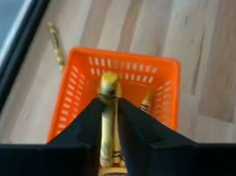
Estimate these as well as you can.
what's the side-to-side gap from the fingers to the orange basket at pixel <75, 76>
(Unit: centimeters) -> left 3.2
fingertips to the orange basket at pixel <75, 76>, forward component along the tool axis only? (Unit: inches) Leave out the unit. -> 4.1
